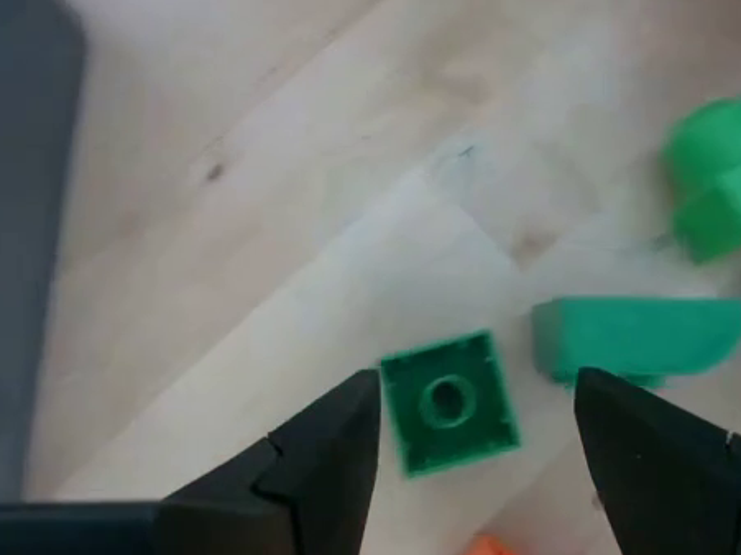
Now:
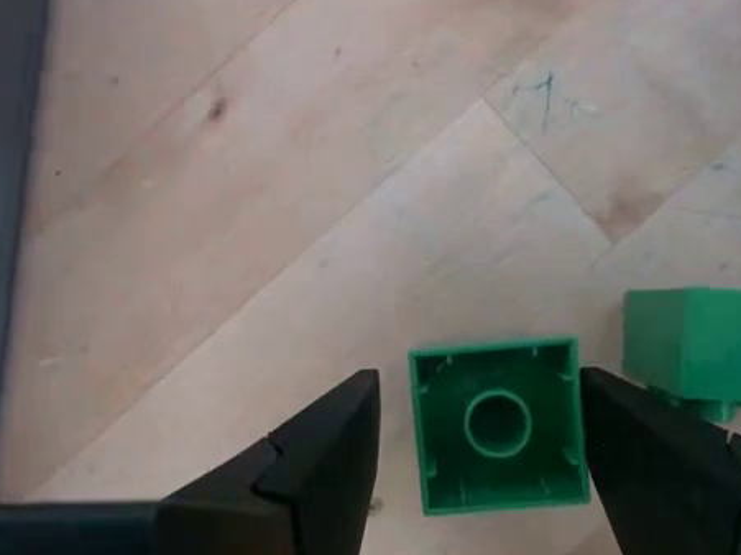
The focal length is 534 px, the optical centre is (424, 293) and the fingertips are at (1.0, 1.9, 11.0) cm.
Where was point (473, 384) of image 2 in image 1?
[427, 374]
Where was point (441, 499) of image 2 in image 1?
[414, 466]
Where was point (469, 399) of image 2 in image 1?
[424, 386]
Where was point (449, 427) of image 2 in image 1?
[409, 409]
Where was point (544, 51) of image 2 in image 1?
[466, 128]
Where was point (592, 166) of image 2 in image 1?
[503, 214]
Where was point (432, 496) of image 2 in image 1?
[410, 465]
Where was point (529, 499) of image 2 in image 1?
[474, 460]
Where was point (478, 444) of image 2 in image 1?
[432, 420]
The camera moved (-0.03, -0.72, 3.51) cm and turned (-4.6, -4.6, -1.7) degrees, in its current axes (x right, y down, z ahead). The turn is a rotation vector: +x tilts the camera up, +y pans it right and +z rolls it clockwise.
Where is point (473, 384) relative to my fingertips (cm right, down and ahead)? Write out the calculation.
Same point in image 1: (427, 374)
Lens distortion: small
With the camera's turn undone = (427, 374) rotated by (4.6, 4.6, 1.7) degrees = (468, 331)
Parallax in y = 331 - 384 = -53 px
Pixels from centre = 331 - 293 = 38 px
Depth = (focal length · move down - pixels from centre · move ahead) / parallax = (534 · (-0.72) - 38 · 3.51) / (-53) = (-384.48 - 133.38) / (-53) = -517.86 / (-53) = 9.8 cm
Right of the camera = (x - centre x) · depth / focal length = (473 - 424) · 9.8 / 534 = 0.9 cm
Down from the camera = (y - centre y) · depth / focal length = (384 - 293) · 9.8 / 534 = 1.7 cm
From the fingertips = (right, down, depth) - fingertips = (0.9, 1.7, 9.8) - (1.0, 1.9, 11.0) = (-0.1, -0.2, -1.2) cm
Is that point where the fingertips would close? yes
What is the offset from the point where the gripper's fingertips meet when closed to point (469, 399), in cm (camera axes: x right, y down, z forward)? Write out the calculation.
Same point in image 1: (424, 386)
Lens distortion: small
With the camera's turn undone = (424, 386) rotated by (4.6, 4.6, 1.7) degrees = (465, 343)
Parallax in y = 343 - 399 = -56 px
Pixels from centre = 343 - 293 = 50 px
Depth = (focal length · move down - pixels from centre · move ahead) / parallax = (534 · (-0.72) - 50 · 3.51) / (-56) = (-384.48 - 175.5) / (-56) = -559.98 / (-56) = 10.0 cm
Right of the camera = (x - centre x) · depth / focal length = (469 - 424) · 10.0 / 534 = 0.8 cm
Down from the camera = (y - centre y) · depth / focal length = (399 - 293) · 10.0 / 534 = 2.0 cm
From the fingertips = (right, down, depth) - fingertips = (0.8, 2.0, 10.0) - (1.0, 1.9, 11.0) = (-0.2, 0.1, -1.0) cm
Is that point where the fingertips would close? yes
